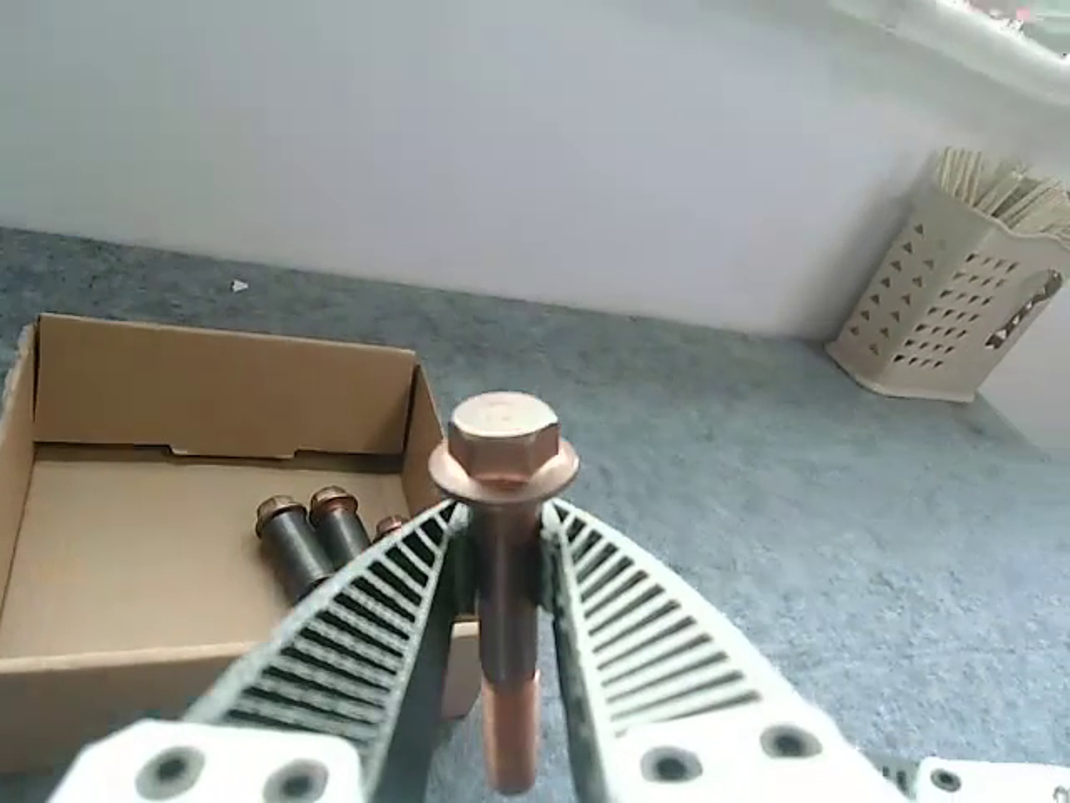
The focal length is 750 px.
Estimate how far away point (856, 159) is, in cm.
56.7
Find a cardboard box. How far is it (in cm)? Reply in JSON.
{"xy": [101, 385], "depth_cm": 30.2}
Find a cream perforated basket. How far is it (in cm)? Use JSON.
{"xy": [962, 276], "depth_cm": 59.0}
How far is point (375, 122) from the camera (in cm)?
44.1
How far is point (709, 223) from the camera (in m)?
0.56
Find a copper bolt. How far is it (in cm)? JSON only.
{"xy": [499, 586], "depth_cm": 12.2}
